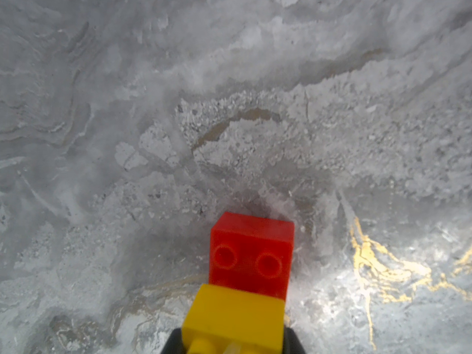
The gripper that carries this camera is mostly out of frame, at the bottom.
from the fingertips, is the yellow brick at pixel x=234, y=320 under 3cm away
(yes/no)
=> Yes
